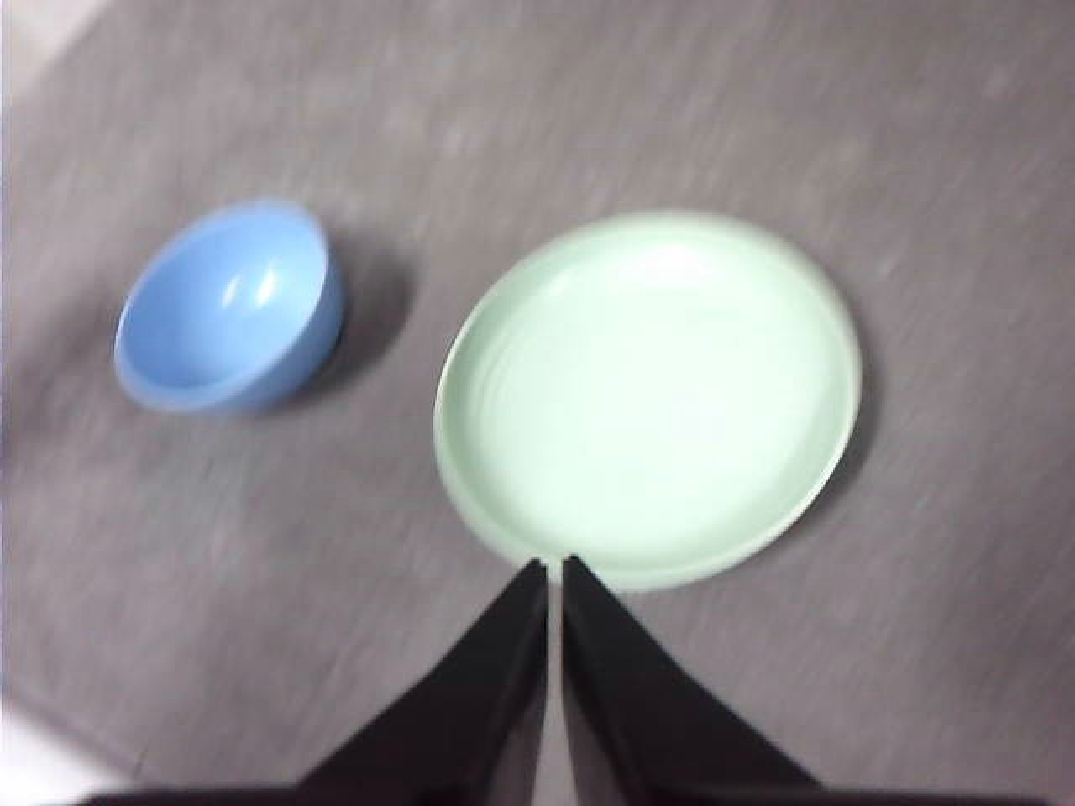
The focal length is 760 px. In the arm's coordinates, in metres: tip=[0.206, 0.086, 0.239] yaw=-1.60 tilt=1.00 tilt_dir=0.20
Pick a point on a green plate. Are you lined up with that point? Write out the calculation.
Green plate: at (649, 393)
Where the gripper would land if lowered straight down: (735, 774)
Gap right in the image ≈ -0.019 m
Gap up in the image ≈ 0.171 m
Image right, in the arm's axes = (cos(yaw), sin(yaw)) = (cos(-1.60), sin(-1.60)) = (-0.029, -1.000)
Image up, in the arm's axes = (-sin(yaw), cos(yaw)) = (1.000, -0.029)
Move = gap right × image right + gap up × image up = -0.019 × (-0.029, -1.000) + 0.171 × (1.000, -0.029) = (0.172, 0.014) m
New position = tip + move = (0.206, 0.086) + (0.172, 0.014) = (0.378, 0.100) m
Distance to move = √(0.172² + 0.014²) = 0.173 m
Lined up (within 0.02 m)? 0.173 ≥ 0.02, so no
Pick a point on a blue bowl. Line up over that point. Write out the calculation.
Blue bowl: at (229, 306)
Where the gripper would land if lowered straight down: (735, 774)
Gap right in the image ≈ -0.279 m
Gap up in the image ≈ 0.275 m
Image right, in the arm's axes = (cos(yaw), sin(yaw)) = (cos(-1.60), sin(-1.60)) = (-0.029, -1.000)
Image up, in the arm's axes = (-sin(yaw), cos(yaw)) = (1.000, -0.029)
Move = gap right × image right + gap up × image up = -0.279 × (-0.029, -1.000) + 0.275 × (1.000, -0.029) = (0.283, 0.271) m
New position = tip + move = (0.206, 0.086) + (0.283, 0.271) = (0.489, 0.357) m
Distance to move = √(0.283² + 0.271²) = 0.392 m
Lined up before moving (within 0.02 m)? 0.392 ≥ 0.02, so no
